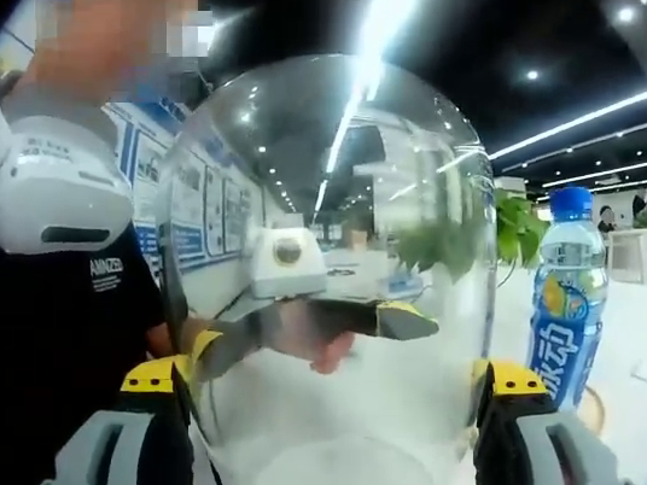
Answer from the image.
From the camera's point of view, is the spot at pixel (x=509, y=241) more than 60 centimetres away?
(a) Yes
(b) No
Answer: (b)
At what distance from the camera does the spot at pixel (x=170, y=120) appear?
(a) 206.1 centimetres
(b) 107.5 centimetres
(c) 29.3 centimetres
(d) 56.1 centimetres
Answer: (a)
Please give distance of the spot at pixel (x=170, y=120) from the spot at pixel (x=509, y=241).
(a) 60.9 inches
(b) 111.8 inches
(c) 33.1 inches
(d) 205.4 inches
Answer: (b)
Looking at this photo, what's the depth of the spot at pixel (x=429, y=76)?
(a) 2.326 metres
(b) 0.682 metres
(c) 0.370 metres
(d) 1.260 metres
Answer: (a)
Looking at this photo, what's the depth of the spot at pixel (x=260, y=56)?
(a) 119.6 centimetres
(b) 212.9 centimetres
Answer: (b)
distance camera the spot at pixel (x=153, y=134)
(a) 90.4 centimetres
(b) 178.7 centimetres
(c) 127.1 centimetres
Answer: (b)
